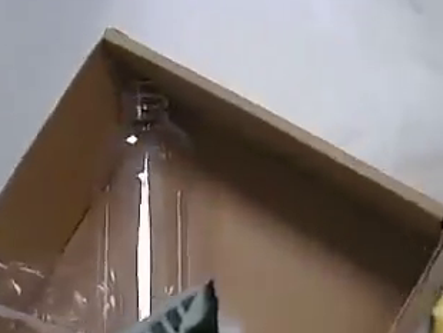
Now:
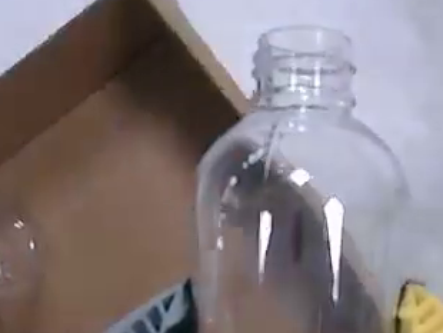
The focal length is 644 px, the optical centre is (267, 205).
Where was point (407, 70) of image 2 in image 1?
[399, 44]
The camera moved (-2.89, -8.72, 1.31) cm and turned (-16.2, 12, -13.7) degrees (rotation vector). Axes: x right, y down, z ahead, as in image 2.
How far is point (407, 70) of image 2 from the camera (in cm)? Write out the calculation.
Same point in image 1: (399, 44)
Lens distortion: small
With the camera's turn undone = (399, 44) rotated by (16.2, -12, 13.7) degrees = (330, -136)
Disparity in y = -136 - 70 = -206 px
Pixels from centre = -136 - 205 = -341 px
Depth = (focal length · move down - pixels from centre · move ahead) / disparity = (644 · (-8.72) - (-341) · 1.31) / (-206) = (-5615.68 - (-446.71)) / (-206) = -5168.97 / (-206) = 25.1 cm
